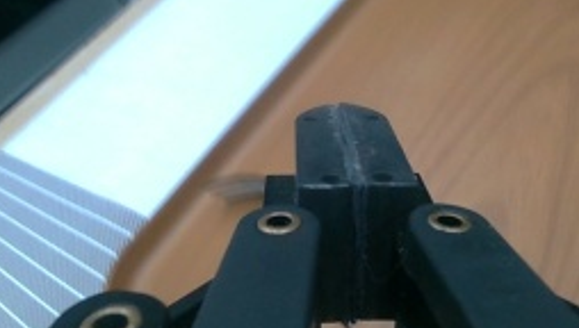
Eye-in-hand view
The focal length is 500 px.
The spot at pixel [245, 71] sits 330 mm from the camera.
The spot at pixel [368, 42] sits 297 mm from the camera.
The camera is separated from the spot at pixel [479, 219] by 77 mm.
